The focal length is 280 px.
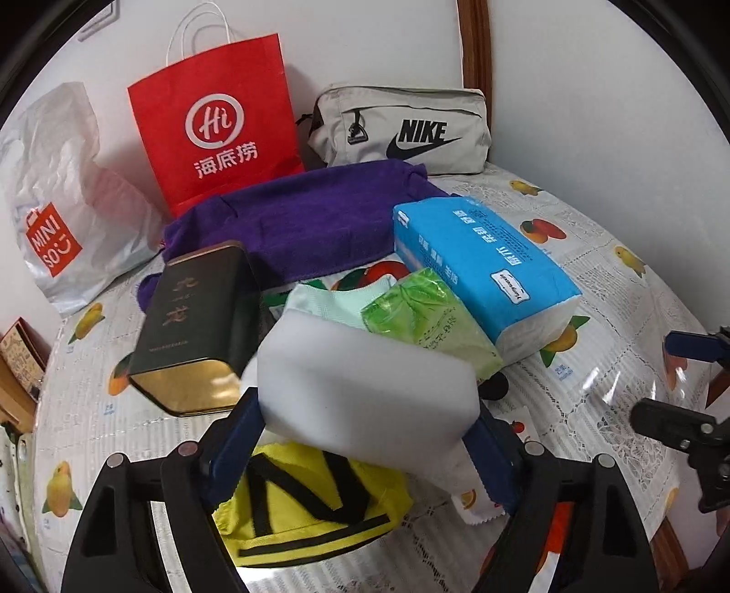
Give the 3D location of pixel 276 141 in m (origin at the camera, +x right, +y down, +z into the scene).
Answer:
(-0.123, -0.257, 0.340)

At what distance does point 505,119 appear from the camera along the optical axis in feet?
1.657

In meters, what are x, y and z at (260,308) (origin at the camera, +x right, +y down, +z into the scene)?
(-0.087, -0.007, 0.234)

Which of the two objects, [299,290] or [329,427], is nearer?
[329,427]

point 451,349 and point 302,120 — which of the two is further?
point 302,120

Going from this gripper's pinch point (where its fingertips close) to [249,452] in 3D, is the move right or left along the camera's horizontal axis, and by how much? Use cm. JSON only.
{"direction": "left", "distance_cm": 4.0}

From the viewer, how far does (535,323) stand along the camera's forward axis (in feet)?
0.490

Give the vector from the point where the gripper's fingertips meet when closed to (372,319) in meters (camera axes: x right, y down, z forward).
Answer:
(0.007, -0.033, 0.030)

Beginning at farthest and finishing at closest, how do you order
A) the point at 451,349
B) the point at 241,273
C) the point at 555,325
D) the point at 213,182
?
the point at 213,182 → the point at 241,273 → the point at 555,325 → the point at 451,349

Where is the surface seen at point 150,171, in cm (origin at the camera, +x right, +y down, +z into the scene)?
(-37.1, -25.6, 34.1)

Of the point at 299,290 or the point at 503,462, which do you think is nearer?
the point at 503,462

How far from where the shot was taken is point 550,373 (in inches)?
6.72

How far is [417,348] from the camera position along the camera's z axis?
4.17 inches

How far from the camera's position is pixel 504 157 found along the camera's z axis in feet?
1.902

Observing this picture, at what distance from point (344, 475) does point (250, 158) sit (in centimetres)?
41.2

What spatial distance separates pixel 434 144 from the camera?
39.4 centimetres

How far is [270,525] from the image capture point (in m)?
0.105

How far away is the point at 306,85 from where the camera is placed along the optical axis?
392 mm

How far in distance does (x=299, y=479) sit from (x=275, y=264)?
18.2cm

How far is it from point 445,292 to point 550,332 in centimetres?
9.2

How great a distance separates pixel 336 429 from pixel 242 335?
0.337ft

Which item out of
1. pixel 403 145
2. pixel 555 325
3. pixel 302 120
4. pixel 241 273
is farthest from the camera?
pixel 302 120

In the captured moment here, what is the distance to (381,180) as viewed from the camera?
39.3 cm

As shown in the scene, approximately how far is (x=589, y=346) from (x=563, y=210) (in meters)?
0.300

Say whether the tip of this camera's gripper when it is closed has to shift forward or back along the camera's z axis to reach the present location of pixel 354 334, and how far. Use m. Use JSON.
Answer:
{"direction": "back", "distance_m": 0.027}

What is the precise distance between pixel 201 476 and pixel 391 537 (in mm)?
109

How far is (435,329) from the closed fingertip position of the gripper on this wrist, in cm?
5.2
